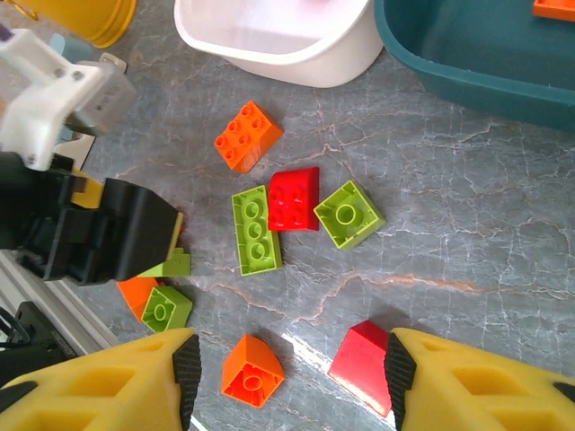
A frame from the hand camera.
<question>If the arms must not cross, with one working from the image's left and the other from its right, which object goes to the left arm, the orange brick at (252, 368) or the red brick at (364, 364)?</question>
<answer>The orange brick</answer>
<question>Dragging the mouse pointer from the orange brick at (252, 368) to the red brick at (364, 364) in this image, which way would it move, left or right?</question>
<answer>Right</answer>
